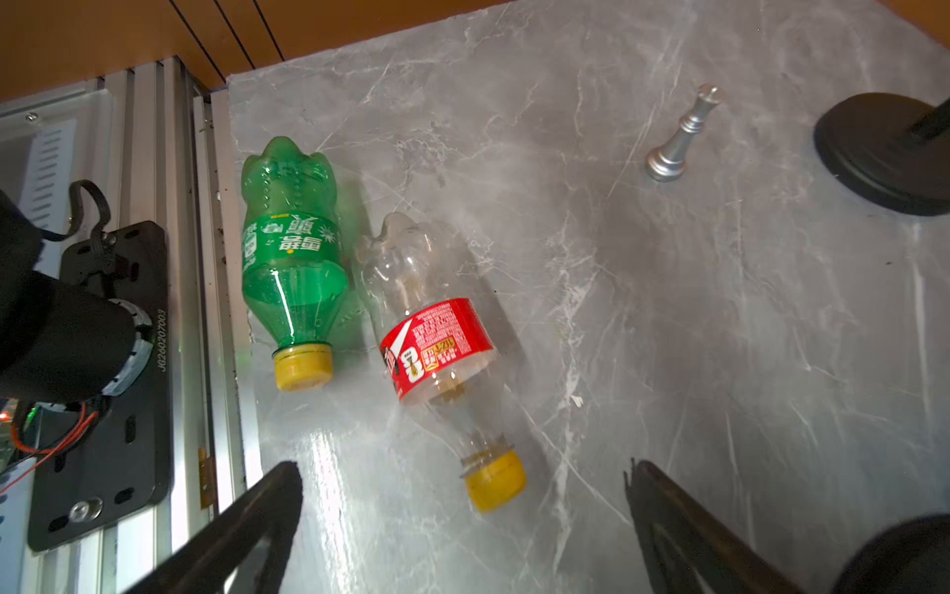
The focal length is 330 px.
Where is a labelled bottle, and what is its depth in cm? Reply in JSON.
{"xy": [295, 285], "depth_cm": 19.2}
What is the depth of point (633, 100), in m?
0.319
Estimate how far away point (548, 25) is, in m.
0.367
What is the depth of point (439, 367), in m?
0.164
